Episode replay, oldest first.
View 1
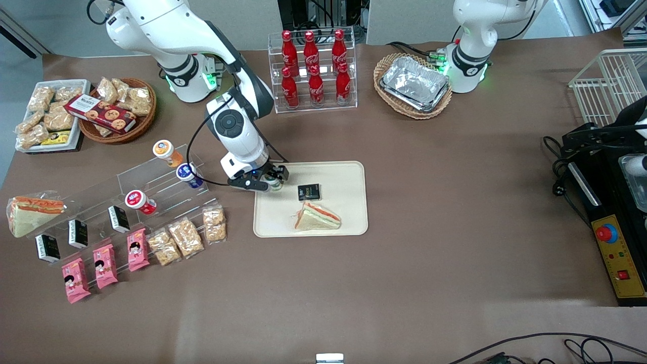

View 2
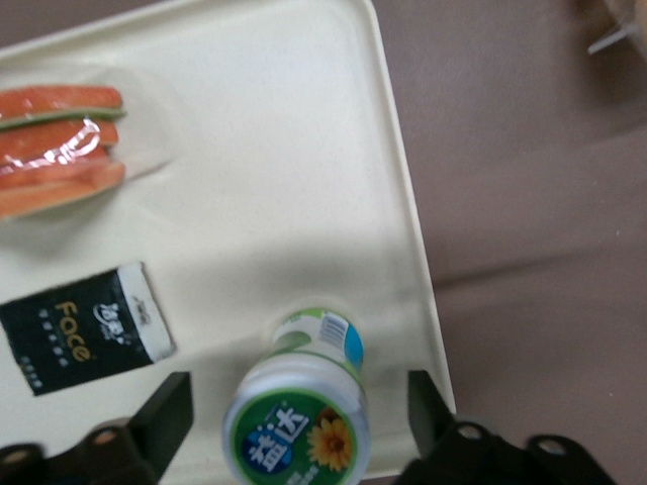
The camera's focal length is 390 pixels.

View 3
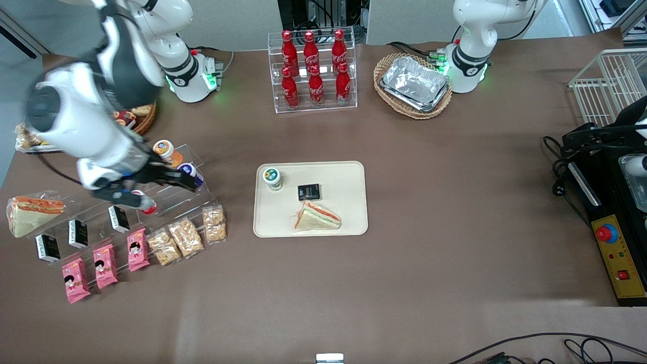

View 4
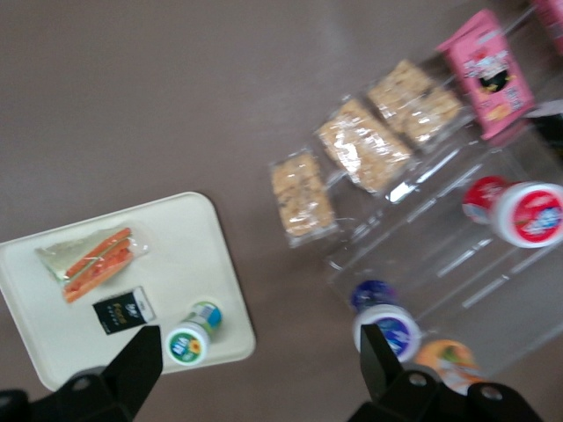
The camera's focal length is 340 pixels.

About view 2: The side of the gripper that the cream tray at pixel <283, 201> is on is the left.
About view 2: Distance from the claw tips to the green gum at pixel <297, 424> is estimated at 0.021 meters.
